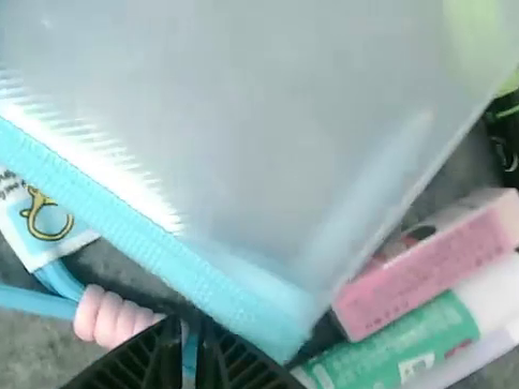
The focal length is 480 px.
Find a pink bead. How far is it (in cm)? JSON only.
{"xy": [110, 317], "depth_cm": 15.6}
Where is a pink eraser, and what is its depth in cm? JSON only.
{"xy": [432, 263], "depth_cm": 15.0}
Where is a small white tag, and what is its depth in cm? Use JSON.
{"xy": [31, 209], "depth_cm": 15.4}
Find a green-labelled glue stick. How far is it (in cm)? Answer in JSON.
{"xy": [405, 343], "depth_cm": 15.5}
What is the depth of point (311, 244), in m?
0.15
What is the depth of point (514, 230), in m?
0.15
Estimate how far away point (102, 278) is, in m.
0.16
